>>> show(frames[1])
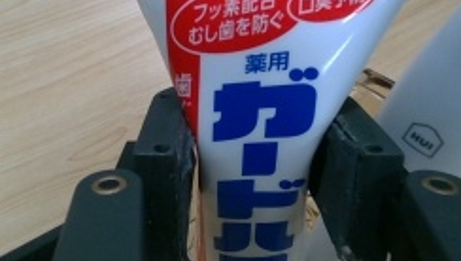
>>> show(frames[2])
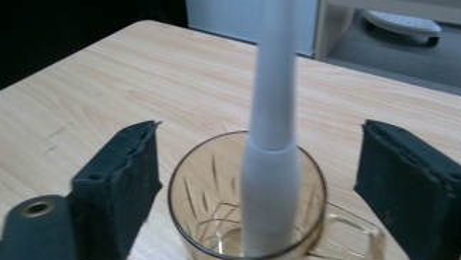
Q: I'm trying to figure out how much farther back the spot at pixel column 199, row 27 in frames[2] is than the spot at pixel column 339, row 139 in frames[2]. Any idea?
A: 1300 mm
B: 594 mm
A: A
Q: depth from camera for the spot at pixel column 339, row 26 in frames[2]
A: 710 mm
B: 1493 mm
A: B
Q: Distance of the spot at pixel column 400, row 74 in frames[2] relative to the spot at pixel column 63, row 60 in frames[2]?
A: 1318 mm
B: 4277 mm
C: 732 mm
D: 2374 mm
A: A
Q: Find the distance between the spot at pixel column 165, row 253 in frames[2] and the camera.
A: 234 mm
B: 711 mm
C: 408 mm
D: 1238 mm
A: A
